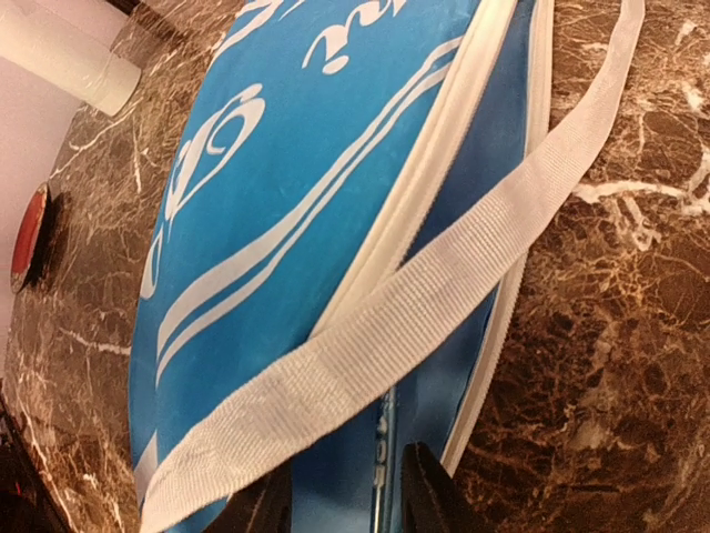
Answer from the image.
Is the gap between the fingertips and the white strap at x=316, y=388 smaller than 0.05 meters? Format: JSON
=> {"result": true}
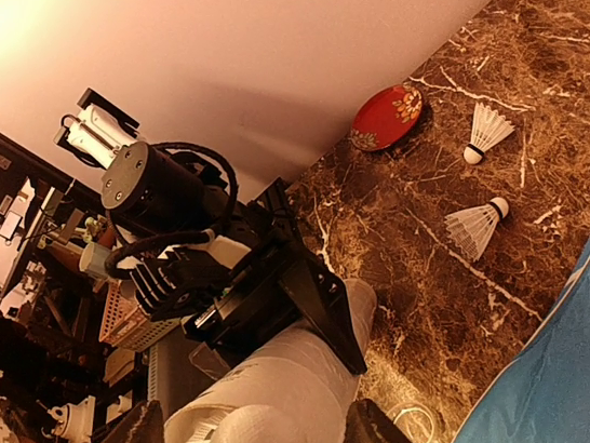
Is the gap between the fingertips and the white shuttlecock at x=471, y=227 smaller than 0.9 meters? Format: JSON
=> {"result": true}
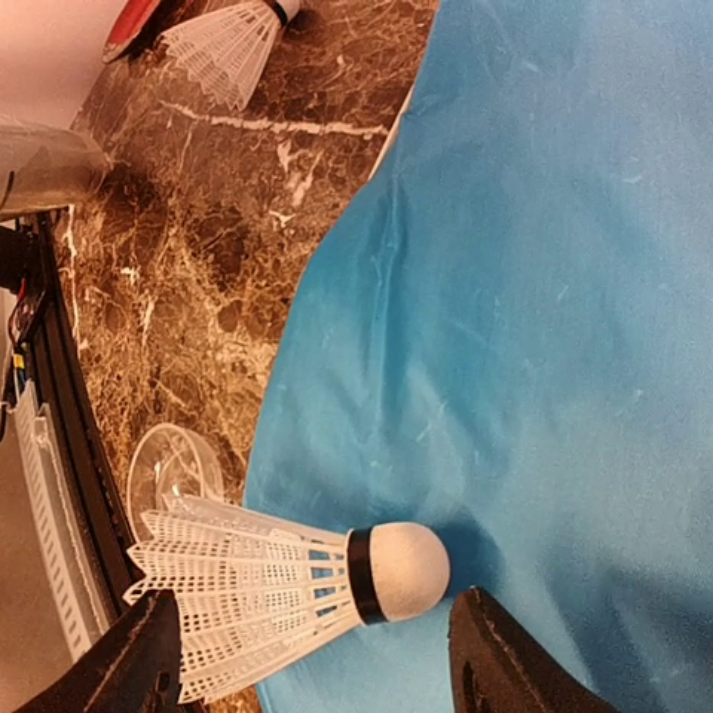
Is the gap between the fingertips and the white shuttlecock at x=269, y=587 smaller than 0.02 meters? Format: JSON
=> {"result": false}
